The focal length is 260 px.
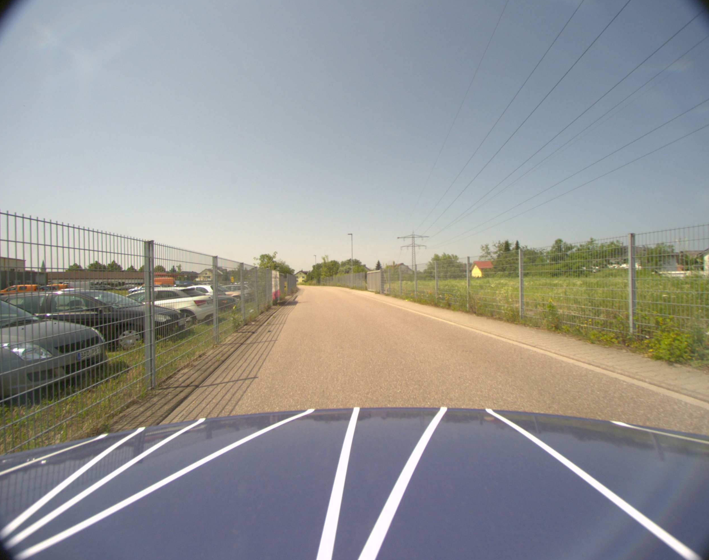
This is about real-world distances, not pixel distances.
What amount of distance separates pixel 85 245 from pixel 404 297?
14.5 m

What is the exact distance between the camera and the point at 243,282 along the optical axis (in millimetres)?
8738

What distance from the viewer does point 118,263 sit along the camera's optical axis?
310cm

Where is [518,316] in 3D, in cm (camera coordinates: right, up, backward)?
(467, -104, -729)

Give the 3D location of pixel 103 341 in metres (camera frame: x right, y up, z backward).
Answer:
(-2.76, -0.68, -2.88)

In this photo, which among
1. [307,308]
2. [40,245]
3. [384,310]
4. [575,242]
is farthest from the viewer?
[575,242]

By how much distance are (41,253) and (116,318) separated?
3.49 feet

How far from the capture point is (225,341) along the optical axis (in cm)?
688

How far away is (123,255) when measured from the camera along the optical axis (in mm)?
3183

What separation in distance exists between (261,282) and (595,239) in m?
51.8

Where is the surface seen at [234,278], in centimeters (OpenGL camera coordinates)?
(-352, 5, -765)

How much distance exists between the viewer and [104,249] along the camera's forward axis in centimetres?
290

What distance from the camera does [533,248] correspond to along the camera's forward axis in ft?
250

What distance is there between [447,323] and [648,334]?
4.51 m

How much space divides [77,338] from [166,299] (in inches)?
61.3

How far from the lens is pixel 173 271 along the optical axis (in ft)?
14.1

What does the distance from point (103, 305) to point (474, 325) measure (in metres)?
8.23

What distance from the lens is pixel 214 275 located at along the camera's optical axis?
600 cm

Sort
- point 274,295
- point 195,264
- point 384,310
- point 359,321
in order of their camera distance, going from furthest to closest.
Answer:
point 274,295
point 384,310
point 359,321
point 195,264

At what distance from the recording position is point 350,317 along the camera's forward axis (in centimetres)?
1045

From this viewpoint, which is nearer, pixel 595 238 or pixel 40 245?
pixel 40 245

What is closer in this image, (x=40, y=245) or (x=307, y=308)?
(x=40, y=245)

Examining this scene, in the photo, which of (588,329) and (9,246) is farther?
(588,329)
